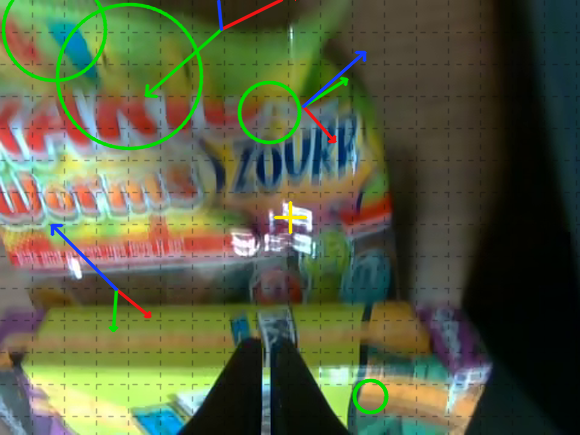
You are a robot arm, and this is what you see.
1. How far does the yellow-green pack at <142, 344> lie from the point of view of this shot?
around 4.4 in
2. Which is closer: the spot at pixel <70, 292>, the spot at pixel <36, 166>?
the spot at pixel <36, 166>
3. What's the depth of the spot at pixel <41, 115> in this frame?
around 3.9 in
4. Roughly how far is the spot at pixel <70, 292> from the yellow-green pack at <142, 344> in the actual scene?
around 1.3 in
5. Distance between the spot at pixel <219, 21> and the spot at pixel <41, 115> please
around 2.3 in
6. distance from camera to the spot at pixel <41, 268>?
around 4.7 in
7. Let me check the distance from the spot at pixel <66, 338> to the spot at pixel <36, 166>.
around 2.0 in
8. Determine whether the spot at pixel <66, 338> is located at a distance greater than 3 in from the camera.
yes
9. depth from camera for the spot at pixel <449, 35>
around 4.9 in
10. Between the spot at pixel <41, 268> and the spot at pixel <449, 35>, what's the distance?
around 5.8 in
